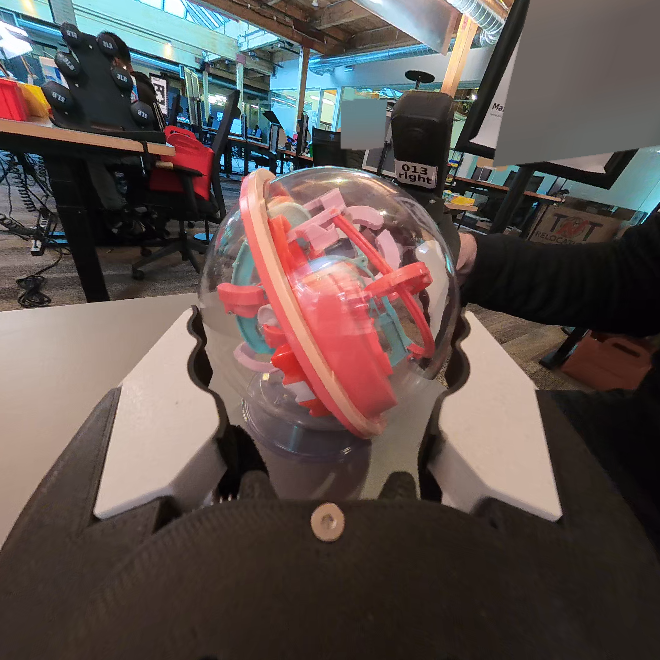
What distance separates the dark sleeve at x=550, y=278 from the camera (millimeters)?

It's about 321 millimeters away.

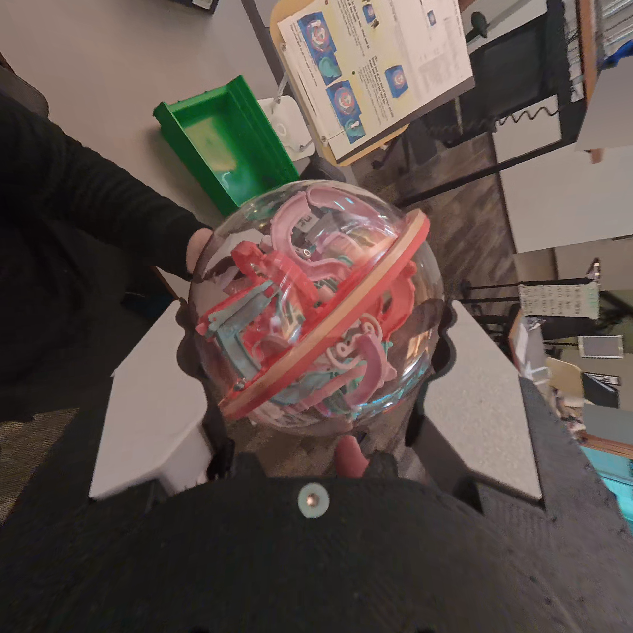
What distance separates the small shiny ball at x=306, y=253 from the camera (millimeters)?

It's about 115 millimeters away.

